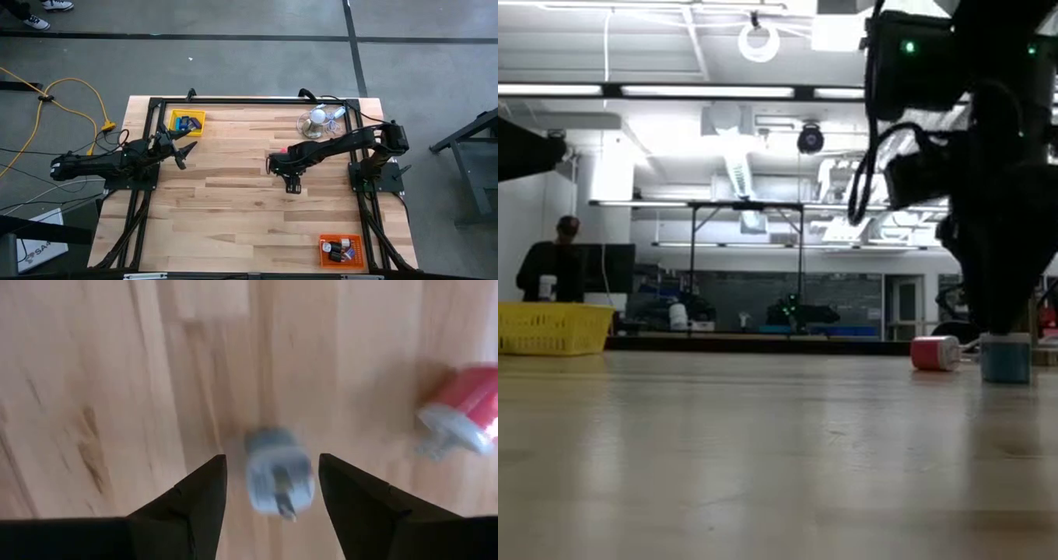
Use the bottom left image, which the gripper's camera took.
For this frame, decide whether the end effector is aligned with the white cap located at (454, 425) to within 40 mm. no
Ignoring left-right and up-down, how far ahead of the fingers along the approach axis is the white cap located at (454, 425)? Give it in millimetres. ~15 mm
